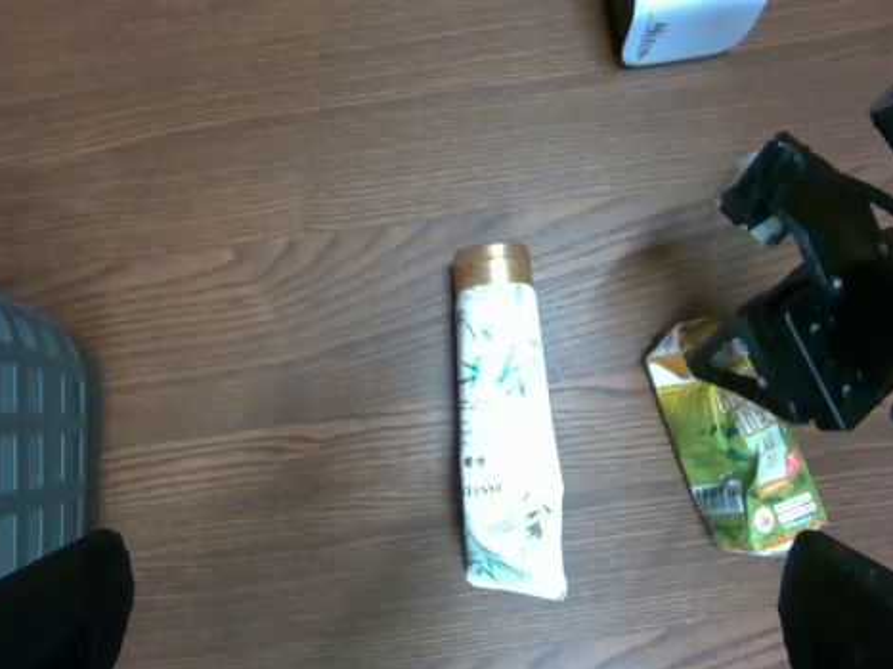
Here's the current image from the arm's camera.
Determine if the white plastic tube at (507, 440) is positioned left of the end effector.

No

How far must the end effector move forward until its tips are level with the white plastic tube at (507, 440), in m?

0.225 meters

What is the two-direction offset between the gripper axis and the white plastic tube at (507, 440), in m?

0.036 meters to the right, 0.133 meters down

